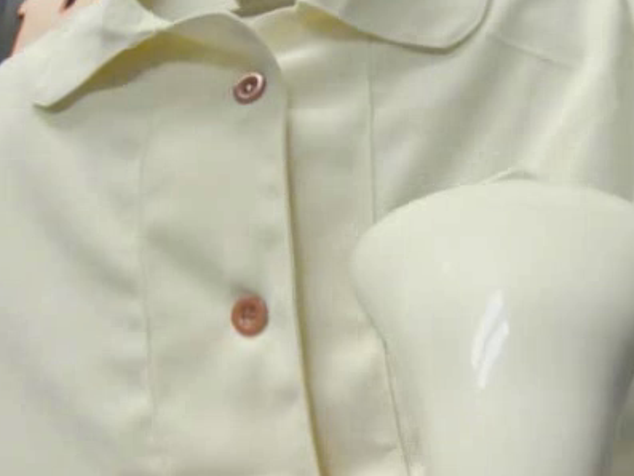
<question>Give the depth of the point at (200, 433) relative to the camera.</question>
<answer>17.6 cm</answer>
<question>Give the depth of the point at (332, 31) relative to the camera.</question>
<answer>21.0 cm</answer>
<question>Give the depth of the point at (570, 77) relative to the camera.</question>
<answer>19.4 cm</answer>
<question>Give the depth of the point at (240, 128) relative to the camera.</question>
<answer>20.5 cm</answer>
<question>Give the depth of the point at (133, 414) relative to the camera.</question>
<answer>18.4 cm</answer>
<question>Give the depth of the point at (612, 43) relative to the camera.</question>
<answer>19.5 cm</answer>
